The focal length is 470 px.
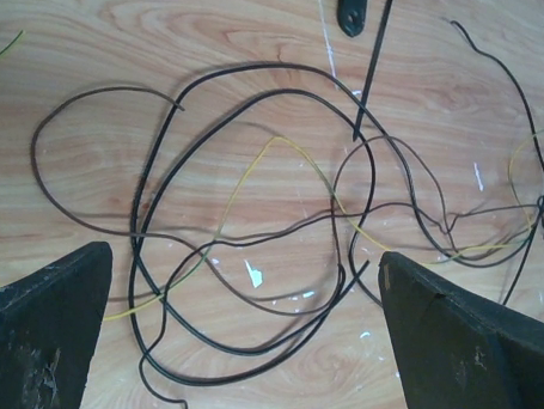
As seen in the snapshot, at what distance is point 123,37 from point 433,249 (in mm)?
276

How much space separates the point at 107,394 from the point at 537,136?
0.480 metres

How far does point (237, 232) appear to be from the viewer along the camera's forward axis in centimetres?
27.5

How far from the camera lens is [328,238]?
315mm

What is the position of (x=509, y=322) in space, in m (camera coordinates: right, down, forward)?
(0.045, 0.022, 0.090)

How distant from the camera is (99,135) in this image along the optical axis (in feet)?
0.766

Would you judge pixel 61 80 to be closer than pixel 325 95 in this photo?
Yes

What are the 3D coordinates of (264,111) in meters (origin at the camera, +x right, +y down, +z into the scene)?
(-0.005, -0.059, 0.296)

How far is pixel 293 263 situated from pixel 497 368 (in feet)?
0.713

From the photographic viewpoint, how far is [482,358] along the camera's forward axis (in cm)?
8.6

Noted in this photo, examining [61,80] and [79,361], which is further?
[61,80]

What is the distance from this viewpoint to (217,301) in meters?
0.262

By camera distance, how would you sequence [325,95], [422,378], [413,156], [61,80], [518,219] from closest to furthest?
[422,378] → [61,80] → [325,95] → [413,156] → [518,219]

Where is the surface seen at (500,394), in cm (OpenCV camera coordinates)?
(3.8, 3.2, 8.0)

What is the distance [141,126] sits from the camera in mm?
247

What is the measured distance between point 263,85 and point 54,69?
127 millimetres

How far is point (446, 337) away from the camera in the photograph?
10.1 cm

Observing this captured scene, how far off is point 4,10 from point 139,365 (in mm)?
181

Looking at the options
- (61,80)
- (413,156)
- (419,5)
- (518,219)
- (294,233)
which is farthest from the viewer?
(518,219)

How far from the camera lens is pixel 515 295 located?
43.9 cm

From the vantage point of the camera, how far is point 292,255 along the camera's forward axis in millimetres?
296

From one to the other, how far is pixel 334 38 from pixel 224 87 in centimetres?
10.7
